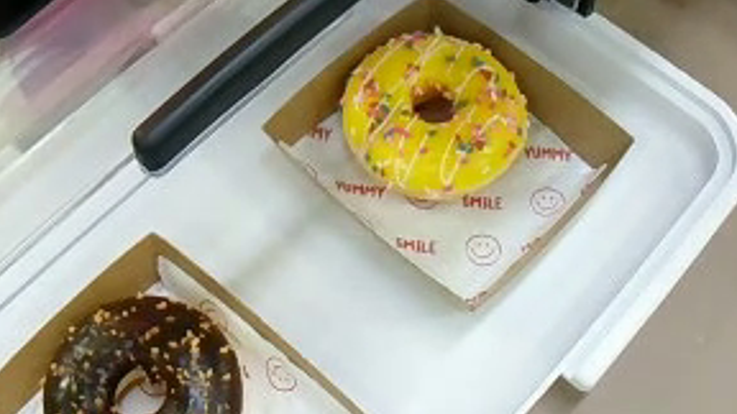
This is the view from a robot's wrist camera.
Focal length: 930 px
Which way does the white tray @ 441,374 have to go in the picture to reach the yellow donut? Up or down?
Up

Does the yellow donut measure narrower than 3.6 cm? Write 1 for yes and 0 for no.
0

